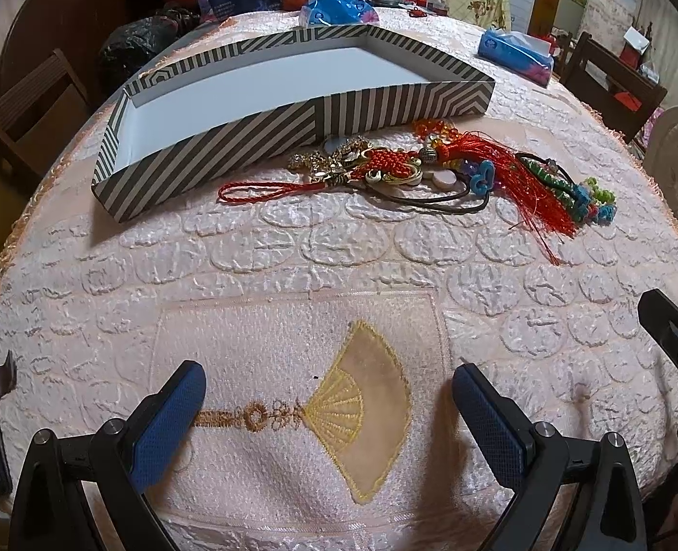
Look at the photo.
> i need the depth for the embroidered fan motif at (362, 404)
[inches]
4.3
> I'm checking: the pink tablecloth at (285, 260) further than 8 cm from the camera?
Yes
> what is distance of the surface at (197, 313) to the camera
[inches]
5.0
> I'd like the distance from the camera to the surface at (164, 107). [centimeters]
24.2
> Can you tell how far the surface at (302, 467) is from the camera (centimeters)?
9.3
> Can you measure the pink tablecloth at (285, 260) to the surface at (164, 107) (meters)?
0.259
